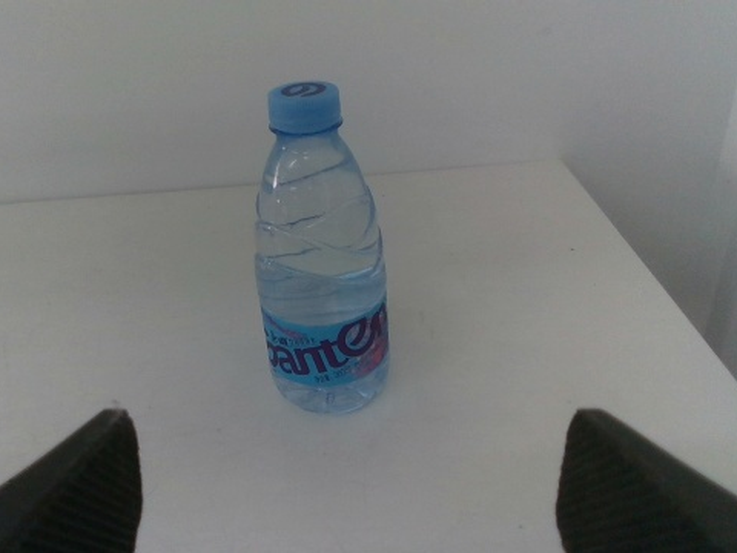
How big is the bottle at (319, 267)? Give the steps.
True size ≈ 16.5 cm
Endpoints: (310, 81), (327, 413)
Size in pixels = √((327 − 310)² + (413 − 81)²) = 332 px
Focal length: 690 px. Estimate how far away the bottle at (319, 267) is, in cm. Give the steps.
Distance from the camera = focal length × true size ÷ size in pixels = 690 × 16.5 ÷ 332 = 34.3 cm
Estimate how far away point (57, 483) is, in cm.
8.9
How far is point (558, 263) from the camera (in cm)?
48.2
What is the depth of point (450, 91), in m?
0.604
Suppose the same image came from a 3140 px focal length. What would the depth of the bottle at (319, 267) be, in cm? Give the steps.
Distance from the camera = focal length × true size ÷ size in pixels = 3140 × 16.5 ÷ 332 = 156.1 cm
